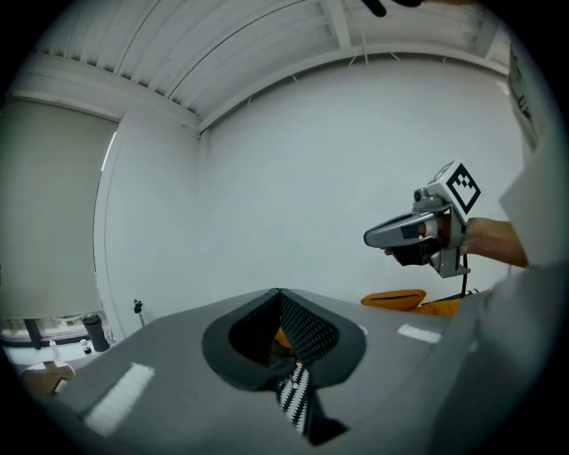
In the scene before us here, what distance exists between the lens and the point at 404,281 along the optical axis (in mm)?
673

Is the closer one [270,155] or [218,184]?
[270,155]

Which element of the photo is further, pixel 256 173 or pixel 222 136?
pixel 222 136

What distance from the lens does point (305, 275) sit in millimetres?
953

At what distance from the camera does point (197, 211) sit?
1.49m

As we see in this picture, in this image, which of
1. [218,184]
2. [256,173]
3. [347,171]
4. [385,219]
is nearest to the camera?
[385,219]

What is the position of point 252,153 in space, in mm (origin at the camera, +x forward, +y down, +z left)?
(1216, -723, 312)

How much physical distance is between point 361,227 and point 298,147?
808 mm

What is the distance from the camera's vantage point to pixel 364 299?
62.9 cm

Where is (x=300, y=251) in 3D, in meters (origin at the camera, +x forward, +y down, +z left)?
(0.980, 0.192, -0.115)

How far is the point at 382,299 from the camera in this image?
56.2 centimetres

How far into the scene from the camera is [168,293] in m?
1.00

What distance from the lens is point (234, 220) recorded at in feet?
4.14

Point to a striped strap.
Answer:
(293,391)

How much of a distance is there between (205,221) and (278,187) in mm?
991

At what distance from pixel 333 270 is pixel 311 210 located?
1.504ft

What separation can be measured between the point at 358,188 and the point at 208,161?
5.755 ft

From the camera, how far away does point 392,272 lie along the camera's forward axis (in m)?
0.71
